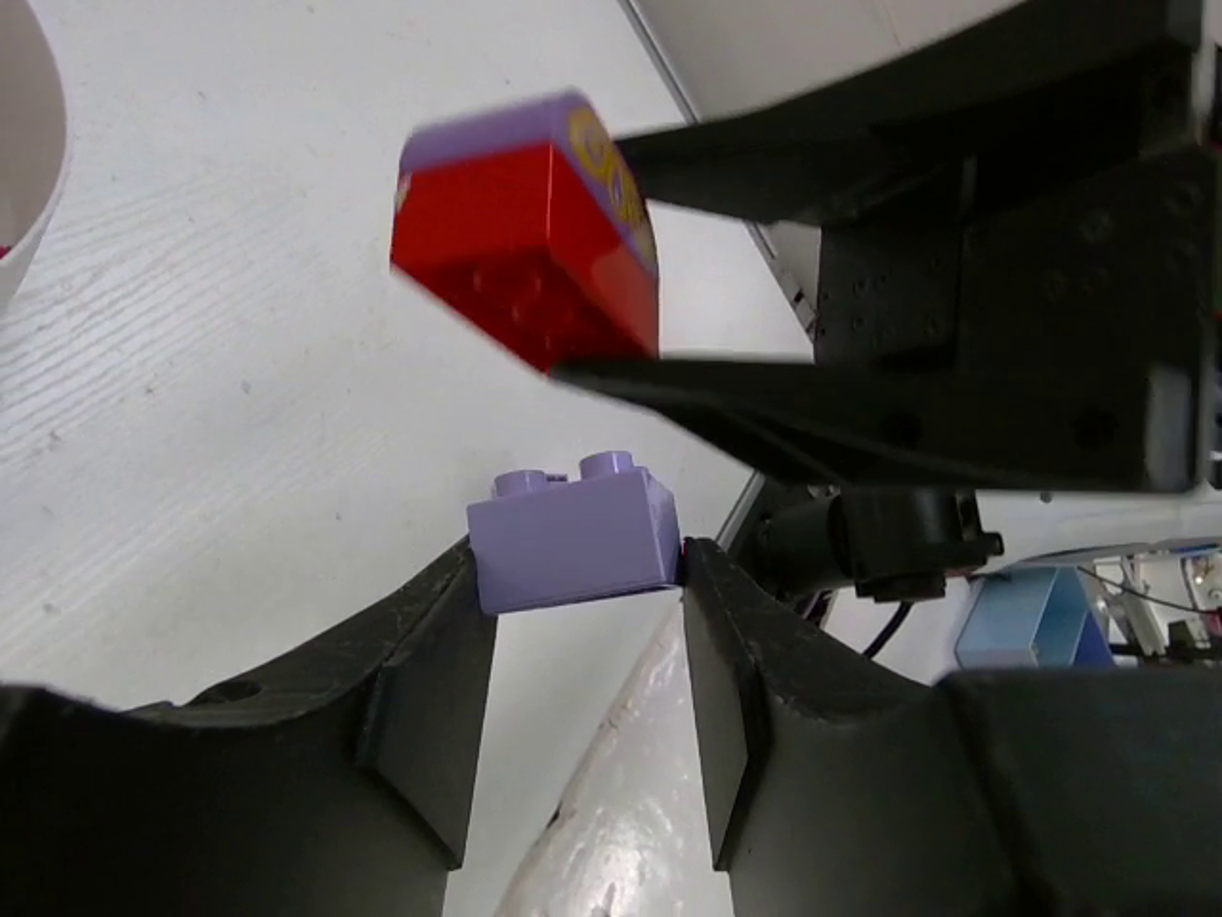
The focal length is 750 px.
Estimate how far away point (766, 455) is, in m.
0.20
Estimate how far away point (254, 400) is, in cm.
30.3
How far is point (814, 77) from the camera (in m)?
0.62
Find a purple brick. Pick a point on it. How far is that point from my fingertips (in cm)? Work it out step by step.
Where the fingertips would meet: at (587, 550), depth ≈ 14.9 cm
Purple brick: at (554, 543), depth ≈ 12.5 cm
Forward = object depth - fingertip depth = 12.5 - 14.9 = -2.4 cm
Right of the fingertips ≈ -0.4 cm
Down from the fingertips ≈ -0.4 cm
Total distance = sqrt(forward^2 + right^2 + down^2) = sqrt((-2.4)^2 + (-0.4)^2 + (-0.4)^2) = 2.5 cm
